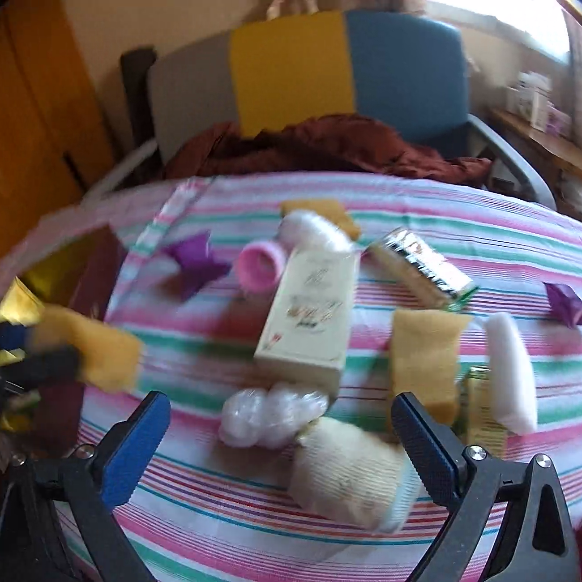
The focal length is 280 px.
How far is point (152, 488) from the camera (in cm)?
15.8
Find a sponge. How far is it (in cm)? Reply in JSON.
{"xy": [103, 354], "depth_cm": 10.7}
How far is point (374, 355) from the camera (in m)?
0.20
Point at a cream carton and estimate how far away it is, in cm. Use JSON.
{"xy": [308, 314], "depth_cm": 17.1}
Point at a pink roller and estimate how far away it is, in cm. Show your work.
Position in the image: (258, 264)
Edge pixels: (260, 240), (260, 293)
Apparent size = 293 - 240 = 53 px
Real size ≈ 3.8 cm
Depth = focal length × real size / apparent size = 280 × 3.8 / 53 = 20.1 cm
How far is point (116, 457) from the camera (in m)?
0.07
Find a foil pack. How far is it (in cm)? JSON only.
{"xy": [419, 268], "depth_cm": 21.8}
